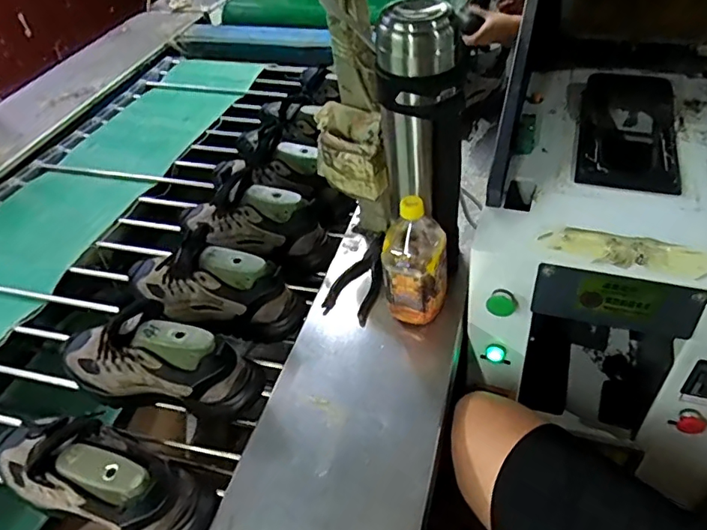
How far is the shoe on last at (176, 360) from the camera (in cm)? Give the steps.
Opposite edges: (75, 335), (248, 409)
True span ≈ 26.3 cm
Span in the image = √((248 − 75)² + (409 − 335)²) = 188 px
Focal length ≈ 520 px
Distance = focal length × true span ÷ span in the image = 520 × 26.3 ÷ 188 = 72.7 cm
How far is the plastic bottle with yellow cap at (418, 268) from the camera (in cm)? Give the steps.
Opposite edges: (410, 194), (416, 326)
True span ≈ 18.6 cm
Span in the image = √((416 − 410)² + (326 − 194)²) = 132 px
Distance = focal length × true span ÷ span in the image = 520 × 18.6 ÷ 132 = 73.3 cm
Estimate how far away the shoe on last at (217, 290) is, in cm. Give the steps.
Opposite edges: (141, 260), (282, 339)
True span ≈ 25.6 cm
Span in the image = √((282 − 141)² + (339 − 260)²) = 162 px
Distance = focal length × true span ÷ span in the image = 520 × 25.6 ÷ 162 = 82.2 cm
